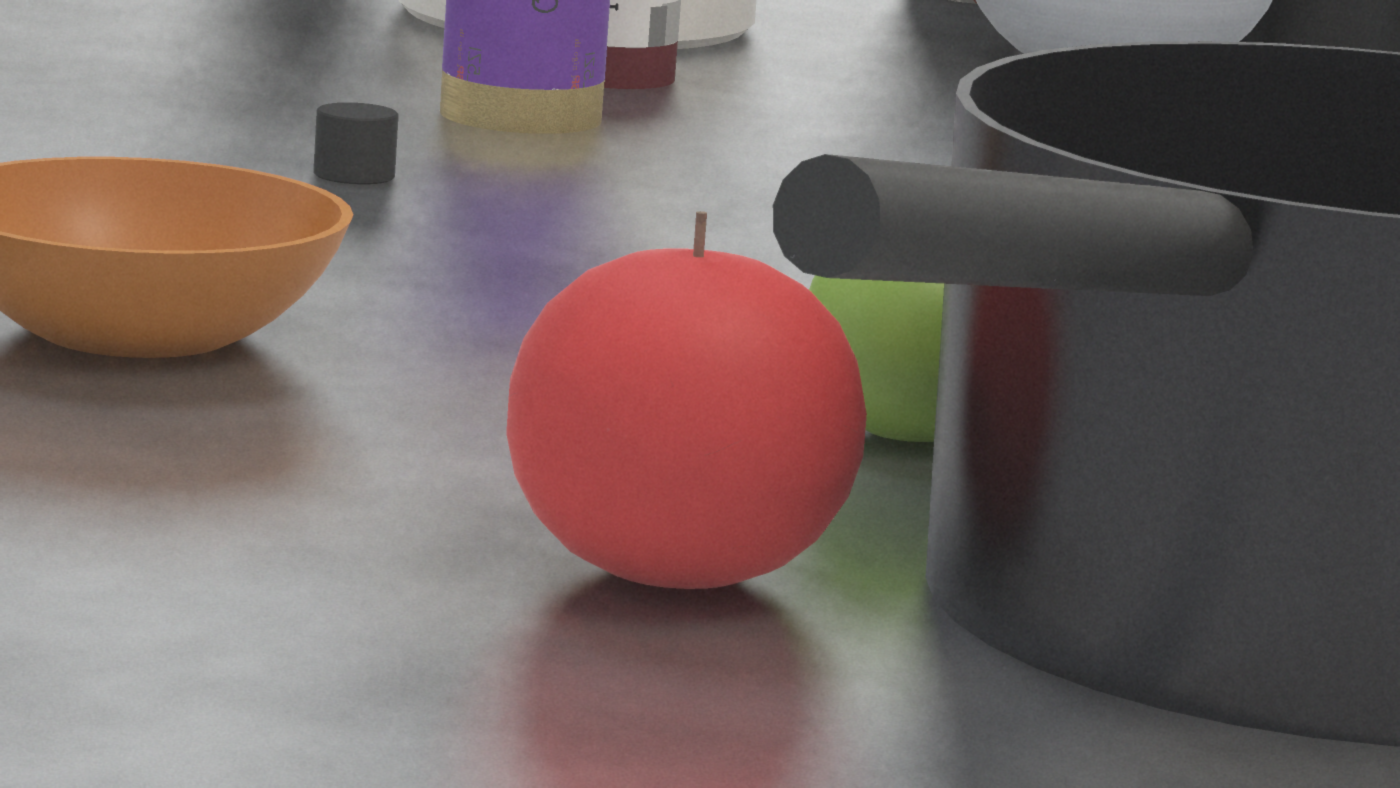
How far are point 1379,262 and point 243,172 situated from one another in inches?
16.62

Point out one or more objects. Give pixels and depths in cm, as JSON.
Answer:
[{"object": "cylinder", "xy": [355, 143], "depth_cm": 141.8}]

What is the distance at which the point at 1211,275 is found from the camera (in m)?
0.932

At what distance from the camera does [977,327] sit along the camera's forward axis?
3.306ft

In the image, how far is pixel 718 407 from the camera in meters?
0.996

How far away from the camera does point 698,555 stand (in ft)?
3.310

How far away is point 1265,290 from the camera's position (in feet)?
3.101

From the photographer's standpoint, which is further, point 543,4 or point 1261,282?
point 543,4

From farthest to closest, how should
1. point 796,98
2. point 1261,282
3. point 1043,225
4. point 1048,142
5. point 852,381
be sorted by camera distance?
point 796,98, point 1048,142, point 852,381, point 1261,282, point 1043,225

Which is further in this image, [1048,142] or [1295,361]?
[1048,142]

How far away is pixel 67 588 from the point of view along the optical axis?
3.292 feet

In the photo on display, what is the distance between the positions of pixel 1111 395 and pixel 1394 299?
0.067 m

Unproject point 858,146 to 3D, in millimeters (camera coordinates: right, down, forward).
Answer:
(54, -84, 1537)

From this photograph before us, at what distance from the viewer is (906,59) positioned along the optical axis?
1.700 m

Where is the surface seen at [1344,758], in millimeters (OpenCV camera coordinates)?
(136, 77, 955)

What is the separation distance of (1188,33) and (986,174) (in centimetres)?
83.2

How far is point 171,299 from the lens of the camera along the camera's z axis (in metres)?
1.171

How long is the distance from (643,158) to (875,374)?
357mm
